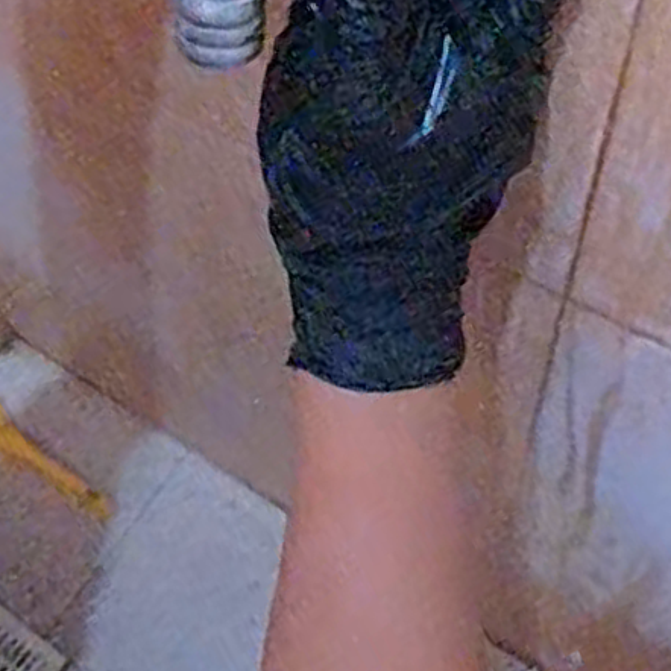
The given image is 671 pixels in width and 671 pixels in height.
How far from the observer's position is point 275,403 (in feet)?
2.755

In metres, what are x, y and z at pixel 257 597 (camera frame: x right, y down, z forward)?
(-0.059, 0.197, 0.786)

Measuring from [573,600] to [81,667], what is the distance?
37.9 cm

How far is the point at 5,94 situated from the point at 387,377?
518 mm

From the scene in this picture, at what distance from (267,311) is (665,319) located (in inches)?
20.12

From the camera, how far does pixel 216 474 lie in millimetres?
837

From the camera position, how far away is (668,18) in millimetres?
267

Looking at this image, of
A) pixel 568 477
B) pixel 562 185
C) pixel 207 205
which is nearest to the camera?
pixel 562 185

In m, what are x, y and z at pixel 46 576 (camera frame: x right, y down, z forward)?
(-0.230, 0.191, 0.822)

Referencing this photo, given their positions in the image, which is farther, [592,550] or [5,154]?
[5,154]

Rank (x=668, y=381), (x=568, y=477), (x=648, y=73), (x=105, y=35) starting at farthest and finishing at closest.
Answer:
(x=105, y=35) → (x=568, y=477) → (x=668, y=381) → (x=648, y=73)

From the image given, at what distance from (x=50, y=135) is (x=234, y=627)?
39.9 centimetres

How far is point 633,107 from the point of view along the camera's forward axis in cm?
29.7

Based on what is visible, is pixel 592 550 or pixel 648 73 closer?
pixel 648 73

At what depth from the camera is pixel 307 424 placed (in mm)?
825

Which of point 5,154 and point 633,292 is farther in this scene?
point 5,154

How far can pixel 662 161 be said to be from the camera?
0.309 meters

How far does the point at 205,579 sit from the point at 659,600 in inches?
14.62

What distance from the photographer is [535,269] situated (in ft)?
1.270

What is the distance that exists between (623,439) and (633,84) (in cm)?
19.4

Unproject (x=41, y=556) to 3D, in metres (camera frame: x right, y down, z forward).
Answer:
(-0.236, 0.177, 0.830)

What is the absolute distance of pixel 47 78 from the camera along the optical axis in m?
0.753

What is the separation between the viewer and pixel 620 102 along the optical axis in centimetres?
29.9
